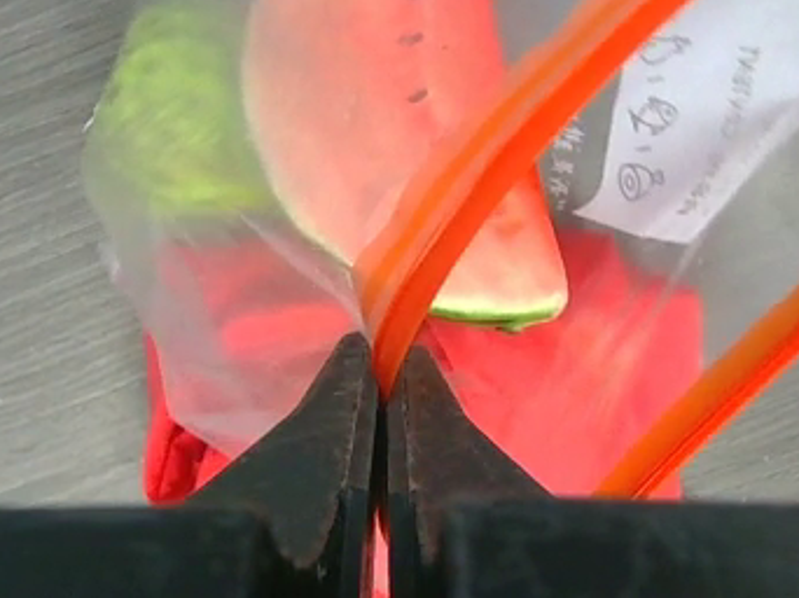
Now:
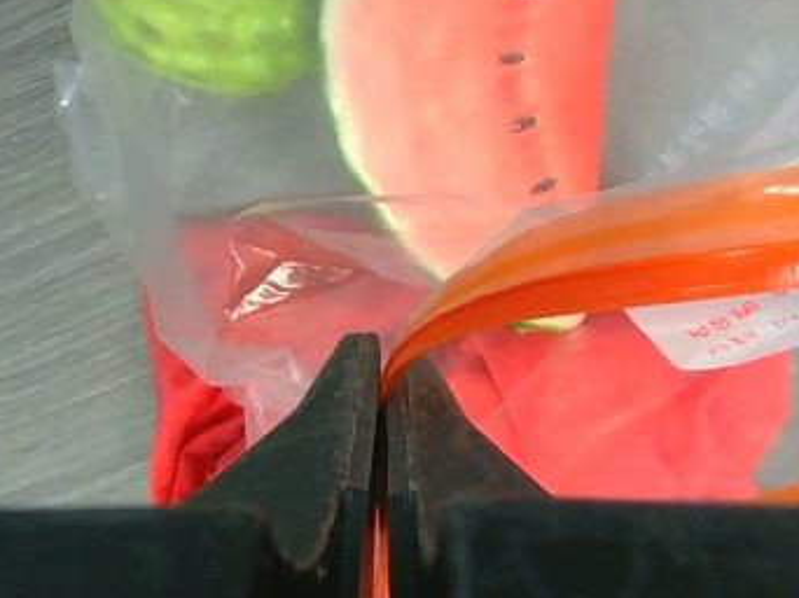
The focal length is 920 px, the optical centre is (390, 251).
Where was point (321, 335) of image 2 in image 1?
[304, 329]
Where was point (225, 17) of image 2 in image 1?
moved
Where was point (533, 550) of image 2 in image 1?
on the gripper
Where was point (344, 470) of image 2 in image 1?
on the gripper
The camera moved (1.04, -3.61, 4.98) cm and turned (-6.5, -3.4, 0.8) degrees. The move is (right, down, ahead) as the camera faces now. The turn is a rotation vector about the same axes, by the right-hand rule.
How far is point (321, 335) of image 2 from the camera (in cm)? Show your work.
Same point in image 1: (304, 329)
Lens distortion: small
Without the rotation = (304, 329) rotated by (6.5, 3.4, -0.8) degrees = (359, 225)
Parallax in y = 225 - 335 = -110 px
Pixels from centre = 225 - 251 = -26 px
Depth = (focal length × move down - pixels from centre × move ahead) / parallax = (920 × (-3.61) - (-26) × 4.98) / (-110) = (-3321.2 - (-129.48)) / (-110) = -3191.72 / (-110) = 29.0 cm
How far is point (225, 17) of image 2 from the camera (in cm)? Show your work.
Same point in image 1: it moved, so can't triangulate
Depth ≈ 24.5 cm
